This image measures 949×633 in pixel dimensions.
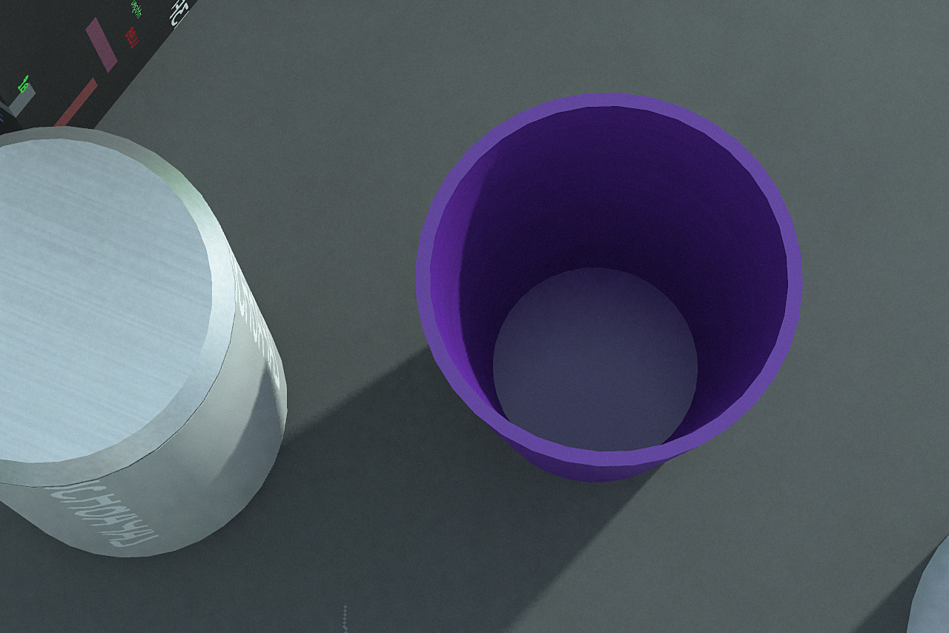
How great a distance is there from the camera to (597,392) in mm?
542

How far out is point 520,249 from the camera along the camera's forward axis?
52.3 cm

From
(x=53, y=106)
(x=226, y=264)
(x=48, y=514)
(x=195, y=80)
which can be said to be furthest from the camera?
(x=195, y=80)

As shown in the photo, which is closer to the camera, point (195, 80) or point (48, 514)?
point (48, 514)

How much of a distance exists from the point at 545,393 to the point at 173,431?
0.425 ft

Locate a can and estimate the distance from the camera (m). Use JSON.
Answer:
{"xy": [125, 350], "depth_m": 0.437}

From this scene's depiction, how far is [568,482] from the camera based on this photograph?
1.774 ft

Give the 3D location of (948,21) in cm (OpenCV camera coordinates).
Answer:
(12.0, -7.5, 56.7)

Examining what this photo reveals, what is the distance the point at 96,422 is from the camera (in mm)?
434

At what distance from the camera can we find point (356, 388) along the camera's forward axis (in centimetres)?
54.7

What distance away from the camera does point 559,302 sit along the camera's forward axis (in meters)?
0.55

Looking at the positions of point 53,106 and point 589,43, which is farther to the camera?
point 589,43

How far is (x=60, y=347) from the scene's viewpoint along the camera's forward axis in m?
0.44

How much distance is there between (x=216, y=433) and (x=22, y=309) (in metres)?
0.05

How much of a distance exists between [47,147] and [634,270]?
16.0 cm

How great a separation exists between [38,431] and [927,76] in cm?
25.1

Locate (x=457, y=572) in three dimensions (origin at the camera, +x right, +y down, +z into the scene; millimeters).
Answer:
(-4, 61, 536)

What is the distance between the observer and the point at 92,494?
44.9 cm
